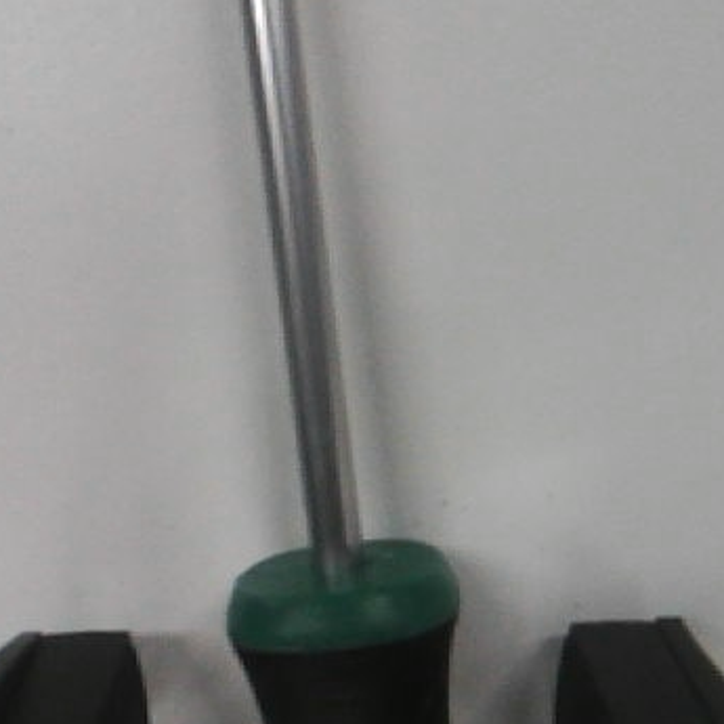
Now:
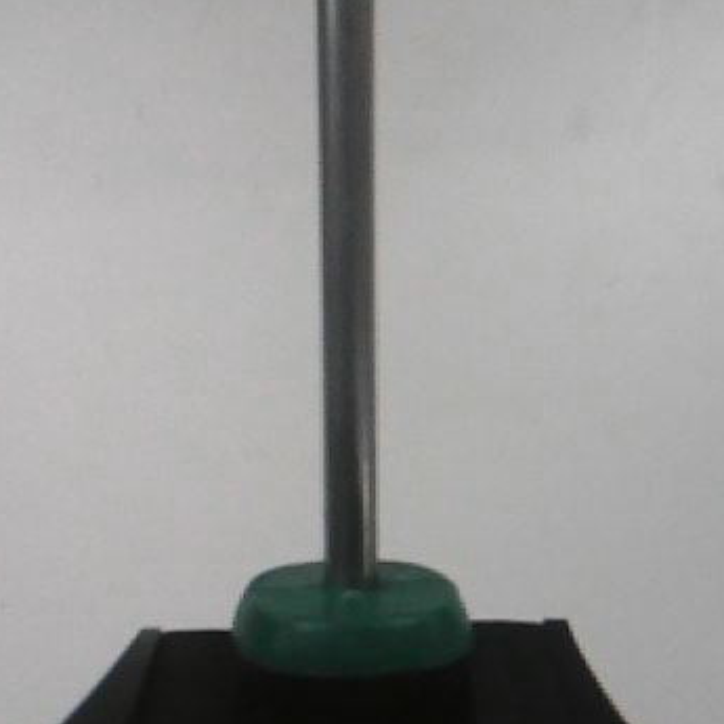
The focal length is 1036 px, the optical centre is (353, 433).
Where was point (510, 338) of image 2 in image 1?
out of view
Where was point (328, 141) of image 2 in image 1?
moved
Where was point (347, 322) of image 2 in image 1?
moved
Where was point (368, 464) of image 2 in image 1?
moved
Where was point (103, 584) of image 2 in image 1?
[181, 296]
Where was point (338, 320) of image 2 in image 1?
moved
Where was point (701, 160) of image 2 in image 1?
out of view
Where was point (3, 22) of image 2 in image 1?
out of view
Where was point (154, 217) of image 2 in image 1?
out of view
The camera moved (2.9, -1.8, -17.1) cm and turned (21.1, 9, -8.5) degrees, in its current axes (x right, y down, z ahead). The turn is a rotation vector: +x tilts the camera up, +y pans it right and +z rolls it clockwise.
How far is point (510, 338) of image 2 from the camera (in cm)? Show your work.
Same point in image 1: out of view, so can't triangulate
Depth by eye ≈ 30.6 cm
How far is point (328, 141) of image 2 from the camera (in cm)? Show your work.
Same point in image 1: it moved, so can't triangulate
Depth by eye ≈ 10.0 cm
